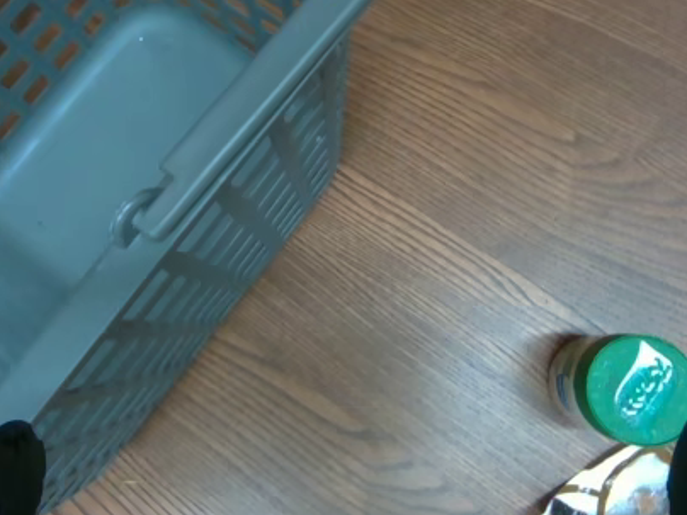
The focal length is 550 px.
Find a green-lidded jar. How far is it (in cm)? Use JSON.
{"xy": [621, 376], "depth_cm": 32.3}
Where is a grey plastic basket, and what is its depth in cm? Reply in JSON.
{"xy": [67, 123], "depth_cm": 44.3}
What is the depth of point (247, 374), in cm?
43.2
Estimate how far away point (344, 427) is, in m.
0.419
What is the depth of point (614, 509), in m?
0.379
